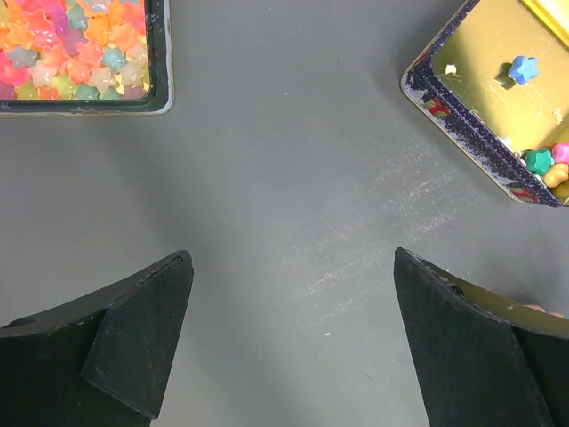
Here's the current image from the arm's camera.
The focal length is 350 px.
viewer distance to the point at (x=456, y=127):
11.5 inches
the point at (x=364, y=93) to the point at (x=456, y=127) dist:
3.3 inches
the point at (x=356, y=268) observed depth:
12.8 inches
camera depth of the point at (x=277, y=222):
12.4 inches
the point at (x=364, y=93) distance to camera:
12.2 inches
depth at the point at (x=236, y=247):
12.4 inches
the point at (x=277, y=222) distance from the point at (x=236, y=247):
1.7 inches
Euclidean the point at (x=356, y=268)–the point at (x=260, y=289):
3.6 inches
